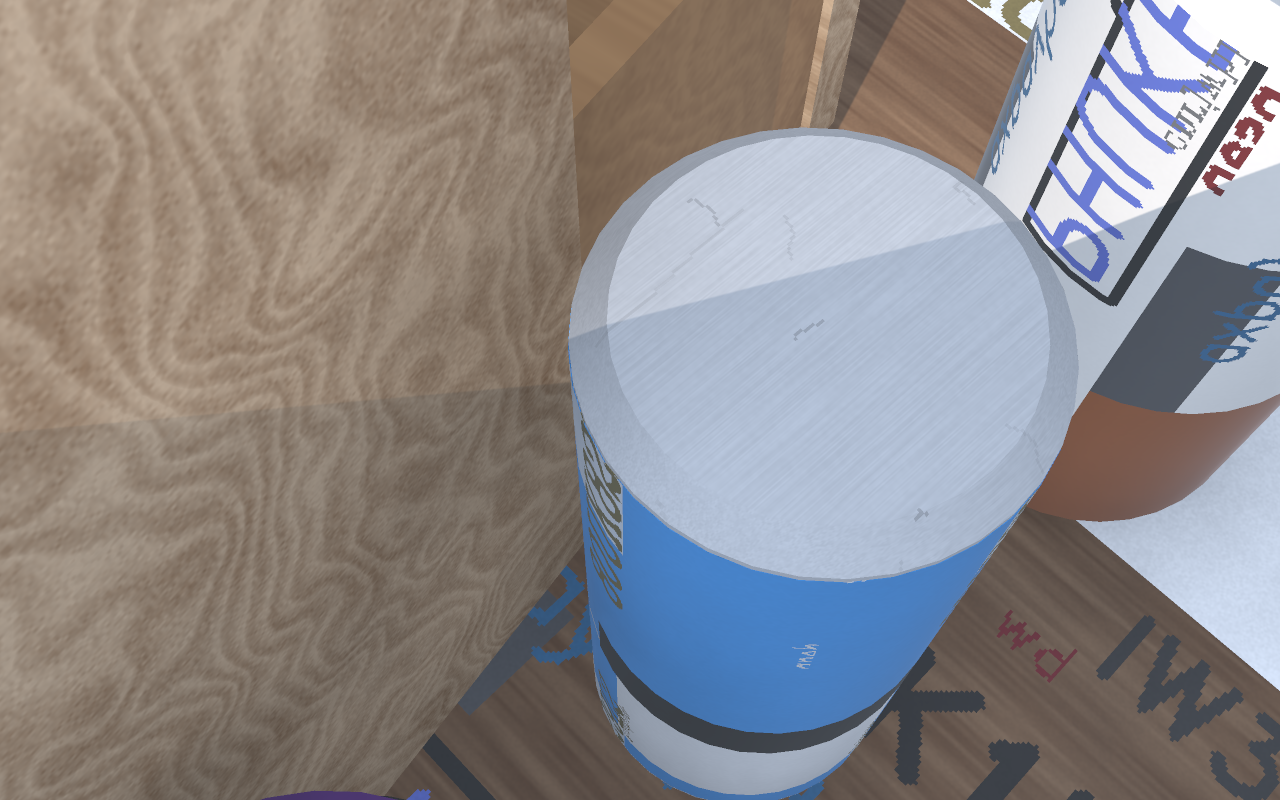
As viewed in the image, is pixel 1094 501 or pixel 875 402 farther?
pixel 1094 501

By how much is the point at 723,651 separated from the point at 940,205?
5.7 cm

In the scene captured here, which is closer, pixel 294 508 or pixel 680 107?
pixel 294 508

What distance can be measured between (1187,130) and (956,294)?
0.163 ft

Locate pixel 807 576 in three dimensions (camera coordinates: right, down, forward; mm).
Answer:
(16, 17, 136)

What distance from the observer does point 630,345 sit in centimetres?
14.2

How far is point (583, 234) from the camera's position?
222mm

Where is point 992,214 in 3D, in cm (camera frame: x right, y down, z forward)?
(3.7, -2.0, 14.9)

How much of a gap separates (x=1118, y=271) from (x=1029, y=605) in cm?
9.0

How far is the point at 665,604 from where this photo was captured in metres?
0.16

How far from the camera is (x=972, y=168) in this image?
12.33 inches

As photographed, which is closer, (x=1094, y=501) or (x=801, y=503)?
(x=801, y=503)

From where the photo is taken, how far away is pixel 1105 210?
0.637 feet

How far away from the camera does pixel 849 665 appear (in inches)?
6.57

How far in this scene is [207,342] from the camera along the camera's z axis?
0.393 feet

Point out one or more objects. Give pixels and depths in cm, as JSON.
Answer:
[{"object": "can", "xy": [799, 441], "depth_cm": 13.8}]

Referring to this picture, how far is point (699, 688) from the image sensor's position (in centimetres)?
18.4
